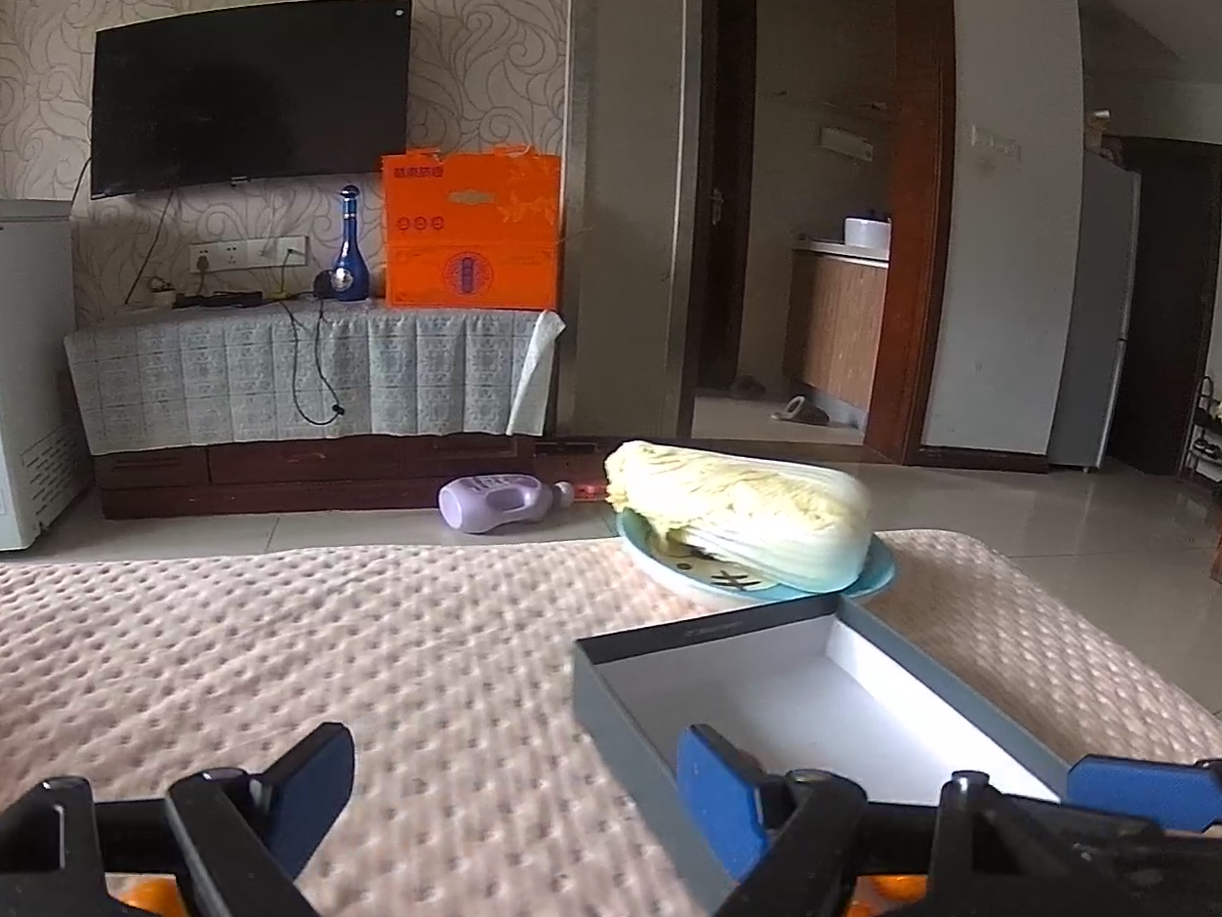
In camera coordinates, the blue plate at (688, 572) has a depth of 20 inches.
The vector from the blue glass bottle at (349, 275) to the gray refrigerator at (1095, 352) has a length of 125 inches.
